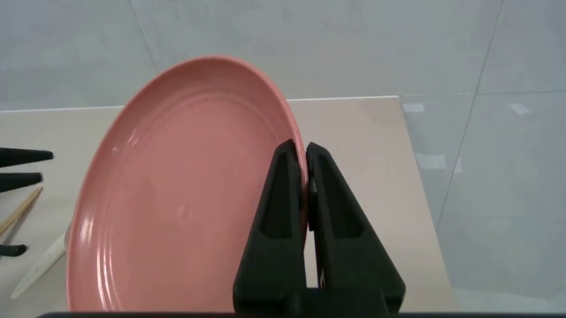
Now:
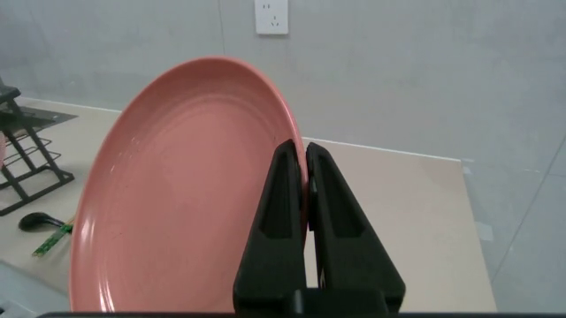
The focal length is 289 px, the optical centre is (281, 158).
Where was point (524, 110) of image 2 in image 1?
[448, 35]
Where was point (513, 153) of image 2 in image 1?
[445, 79]
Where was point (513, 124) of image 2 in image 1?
[440, 51]
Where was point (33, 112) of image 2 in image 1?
out of view
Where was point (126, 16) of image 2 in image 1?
out of view
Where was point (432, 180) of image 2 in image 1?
[372, 120]
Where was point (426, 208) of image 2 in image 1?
[367, 148]
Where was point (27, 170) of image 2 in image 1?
out of view
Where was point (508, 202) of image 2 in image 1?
[447, 128]
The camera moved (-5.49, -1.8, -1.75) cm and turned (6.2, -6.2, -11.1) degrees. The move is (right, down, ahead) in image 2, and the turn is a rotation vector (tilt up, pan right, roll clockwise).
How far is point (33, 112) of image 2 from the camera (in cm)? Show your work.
Match in image 1: out of view, so can't triangulate
Estimated depth: about 115.2 cm
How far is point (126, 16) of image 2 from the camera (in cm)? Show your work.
Match in image 1: out of view, so can't triangulate
Estimated depth: about 88.3 cm
